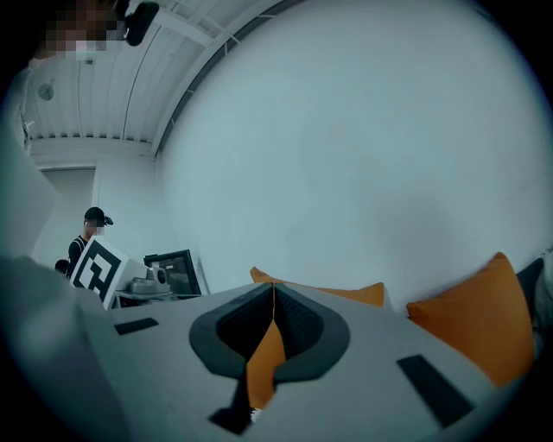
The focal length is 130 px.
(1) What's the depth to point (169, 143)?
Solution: About 1.367m
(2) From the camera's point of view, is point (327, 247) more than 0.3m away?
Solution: Yes
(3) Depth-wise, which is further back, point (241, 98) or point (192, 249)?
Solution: Point (192, 249)
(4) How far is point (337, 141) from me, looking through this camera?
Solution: About 0.368m
